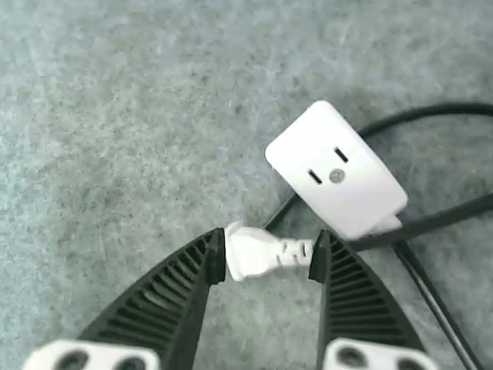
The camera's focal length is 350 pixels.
How wide is the plug at [319, 154] from the gripper's point of view?
=> The plug at [319, 154]: about 2.9 centimetres.
Give me the range from the camera to the plug at [319, 154].
=> The plug at [319, 154] sits about 12.3 centimetres away.
Give the true size of the plug at [319, 154] along its longest axis.
=> Best guess, 4.8 centimetres.
